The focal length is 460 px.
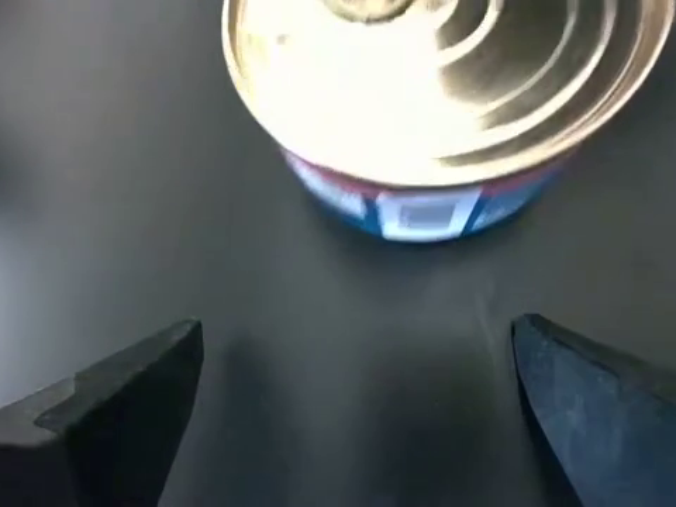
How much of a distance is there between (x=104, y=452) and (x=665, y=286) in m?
0.12

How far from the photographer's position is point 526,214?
11.4 cm

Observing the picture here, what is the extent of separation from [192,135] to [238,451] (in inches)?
3.44

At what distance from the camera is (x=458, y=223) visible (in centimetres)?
9.8

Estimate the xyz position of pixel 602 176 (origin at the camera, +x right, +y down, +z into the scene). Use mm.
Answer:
(64, -19, 114)

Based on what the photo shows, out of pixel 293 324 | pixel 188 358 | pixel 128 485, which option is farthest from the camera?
pixel 293 324

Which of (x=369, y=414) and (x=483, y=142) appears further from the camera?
(x=369, y=414)

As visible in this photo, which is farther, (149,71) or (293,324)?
(149,71)

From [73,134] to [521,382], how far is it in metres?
0.14

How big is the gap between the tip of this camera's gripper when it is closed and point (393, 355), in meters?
0.009

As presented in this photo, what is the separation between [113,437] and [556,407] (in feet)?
0.27

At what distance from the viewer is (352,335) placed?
0.11m

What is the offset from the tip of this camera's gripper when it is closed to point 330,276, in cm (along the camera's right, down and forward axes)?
(-0.8, -1.4, 0.7)

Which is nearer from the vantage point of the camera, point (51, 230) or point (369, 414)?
point (369, 414)

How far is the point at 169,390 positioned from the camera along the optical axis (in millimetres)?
85

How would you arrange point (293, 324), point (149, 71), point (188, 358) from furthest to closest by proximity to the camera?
1. point (149, 71)
2. point (293, 324)
3. point (188, 358)

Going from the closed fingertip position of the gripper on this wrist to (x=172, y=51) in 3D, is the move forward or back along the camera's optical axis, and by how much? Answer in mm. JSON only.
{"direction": "forward", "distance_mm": 31}

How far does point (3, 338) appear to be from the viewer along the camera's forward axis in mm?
123

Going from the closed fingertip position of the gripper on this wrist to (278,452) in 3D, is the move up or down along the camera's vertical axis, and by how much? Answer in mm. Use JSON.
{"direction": "down", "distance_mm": 27}

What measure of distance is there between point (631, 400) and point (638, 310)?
40 millimetres

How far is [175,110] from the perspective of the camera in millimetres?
135

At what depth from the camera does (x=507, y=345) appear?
0.352 ft

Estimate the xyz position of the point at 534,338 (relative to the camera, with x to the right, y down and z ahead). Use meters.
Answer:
(0.042, 0.018, 0.099)

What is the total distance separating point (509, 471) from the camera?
0.330ft

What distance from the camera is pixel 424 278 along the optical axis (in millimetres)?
113

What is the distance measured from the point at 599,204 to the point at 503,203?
35mm

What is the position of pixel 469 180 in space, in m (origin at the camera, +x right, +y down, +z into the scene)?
(0.021, -0.012, 0.076)
